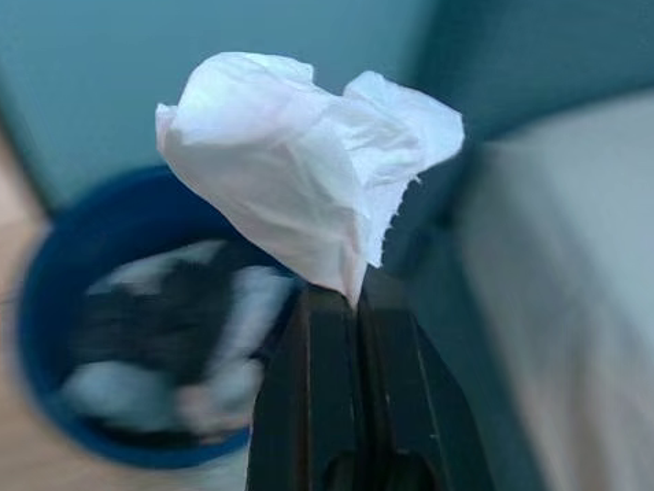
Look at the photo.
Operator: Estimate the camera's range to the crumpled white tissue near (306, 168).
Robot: 93 millimeters.
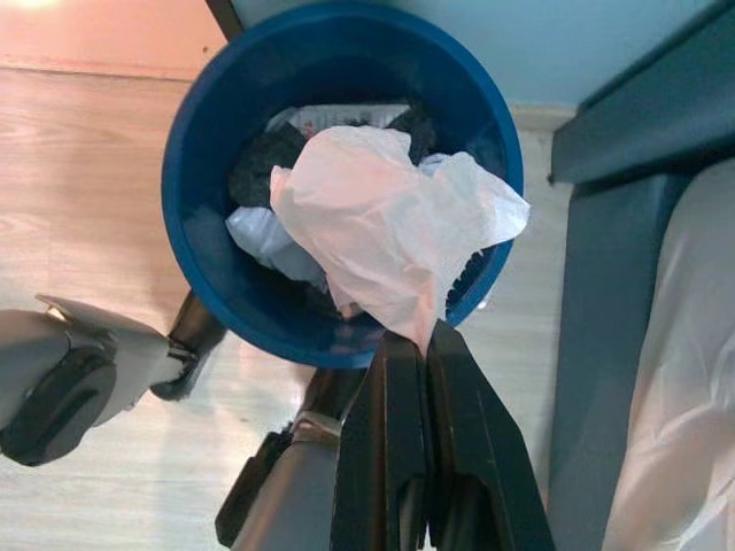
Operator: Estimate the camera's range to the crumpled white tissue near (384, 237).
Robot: 99 millimeters.
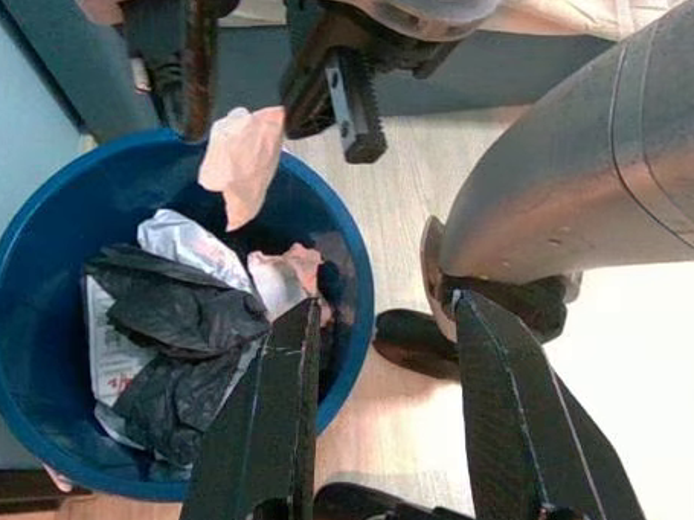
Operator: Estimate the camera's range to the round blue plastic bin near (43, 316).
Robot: 547 millimeters.
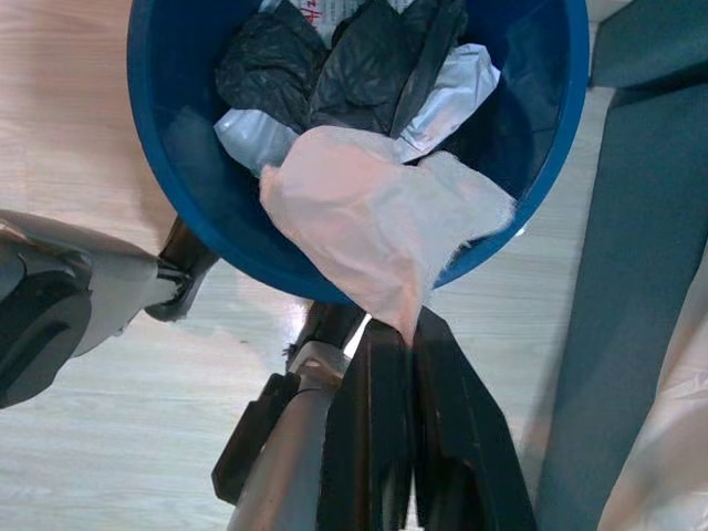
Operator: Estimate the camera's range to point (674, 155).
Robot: 437 millimeters.
